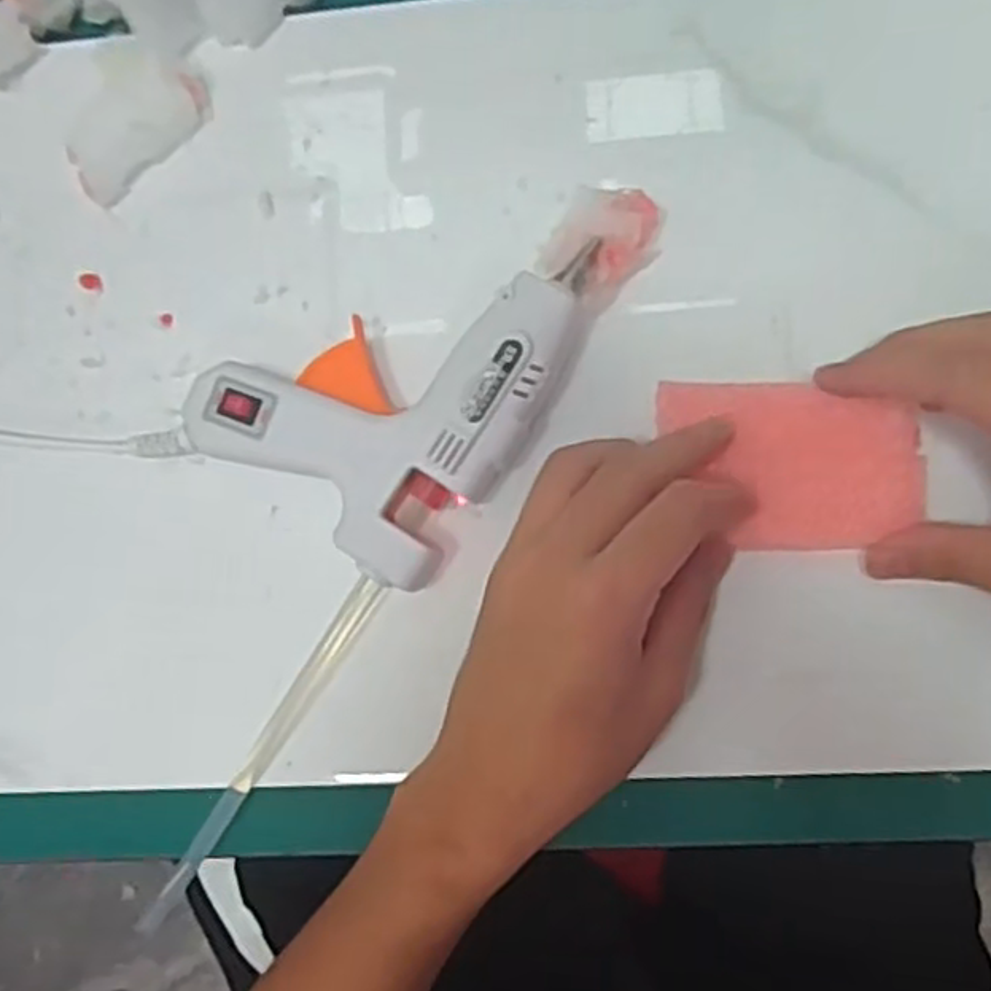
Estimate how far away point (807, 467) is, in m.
0.348
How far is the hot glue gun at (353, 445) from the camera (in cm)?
36.5
